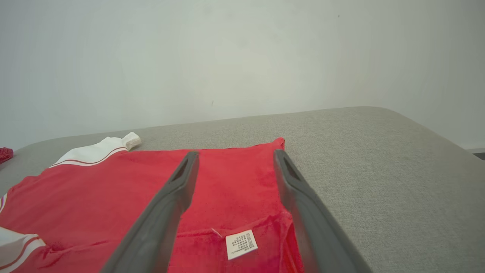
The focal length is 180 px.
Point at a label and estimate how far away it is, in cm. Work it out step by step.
Pixel: (241, 243)
Opposite edges: (226, 248), (254, 238)
Size in the image = √((254 - 226)² + (248 - 238)²) = 30 px
Physical size ≈ 2.7 cm
Distance = focal length × physical size / size in the image = 180 × 2.7 / 30 = 16.2 cm
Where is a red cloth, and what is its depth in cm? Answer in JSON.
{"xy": [114, 197], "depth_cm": 23.9}
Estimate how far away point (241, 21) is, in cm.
49.3
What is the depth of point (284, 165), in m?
0.10
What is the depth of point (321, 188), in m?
0.23
